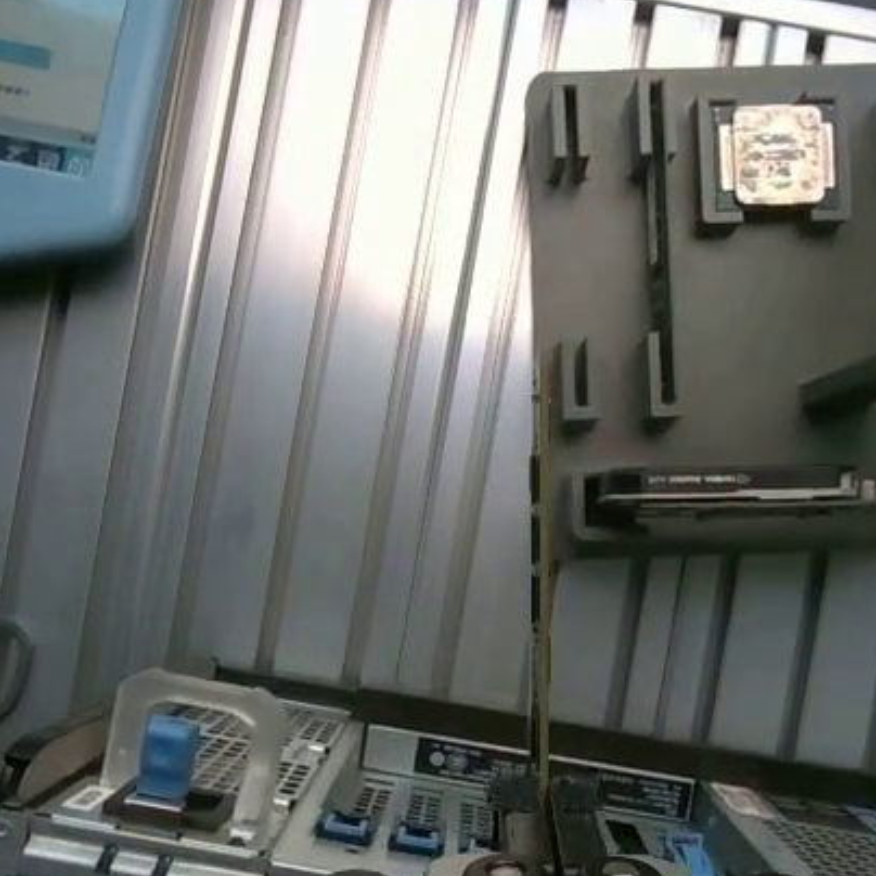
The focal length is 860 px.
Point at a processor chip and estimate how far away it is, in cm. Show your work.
Location: (779, 144)
Edges: (779, 105), (779, 207)
Apparent size = 207 - 105 = 102 px
True size ≈ 4.4 cm
Distance = focal length · true size / apparent size = 860 · 4.4 / 102 = 37.1 cm
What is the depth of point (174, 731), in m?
0.221
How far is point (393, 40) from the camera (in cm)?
38.5
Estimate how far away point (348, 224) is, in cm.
38.3
